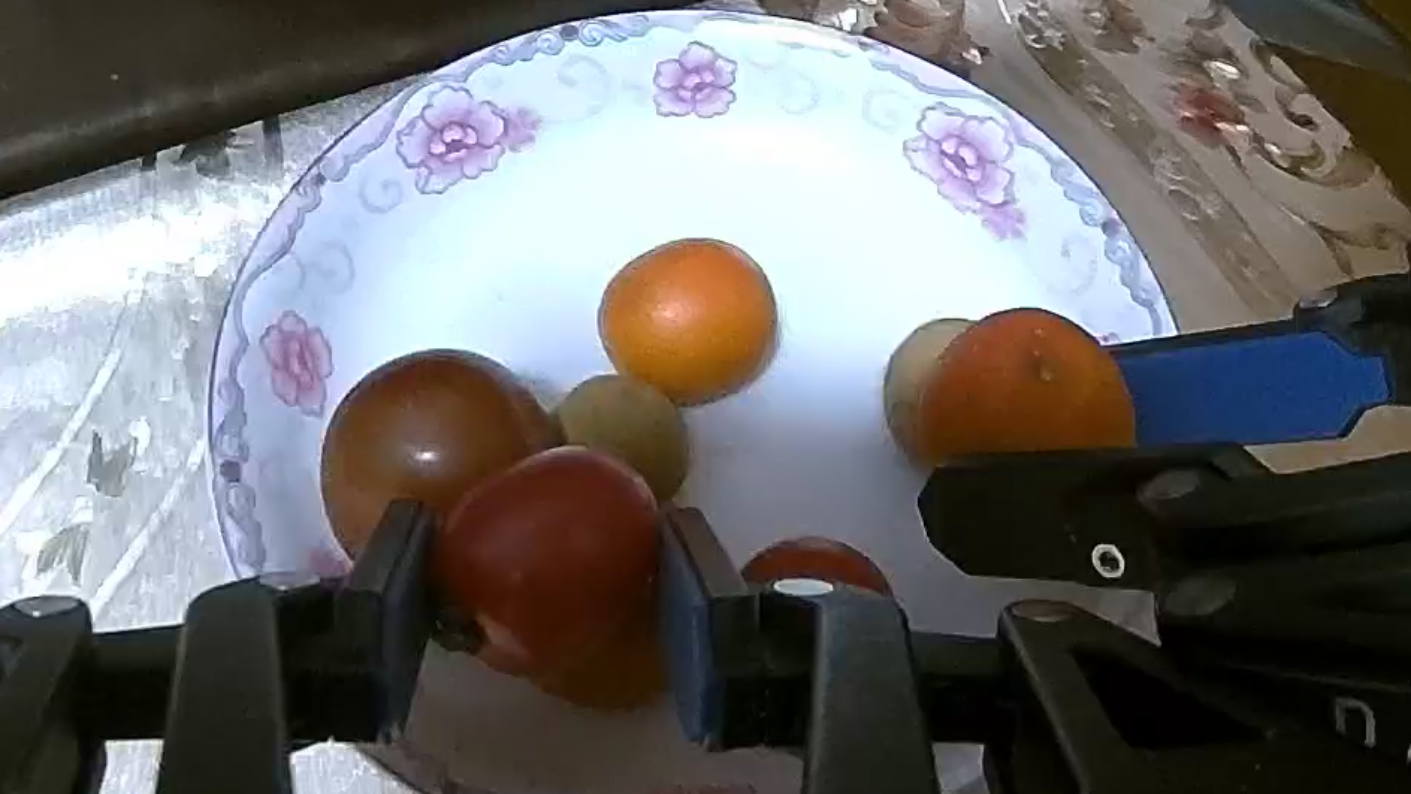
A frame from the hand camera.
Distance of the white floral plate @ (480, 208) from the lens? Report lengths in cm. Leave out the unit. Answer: 24.2
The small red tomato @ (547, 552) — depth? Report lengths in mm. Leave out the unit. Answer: 140
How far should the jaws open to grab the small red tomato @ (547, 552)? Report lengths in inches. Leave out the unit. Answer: 1.2
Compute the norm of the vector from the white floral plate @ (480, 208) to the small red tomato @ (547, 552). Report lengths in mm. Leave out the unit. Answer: 114
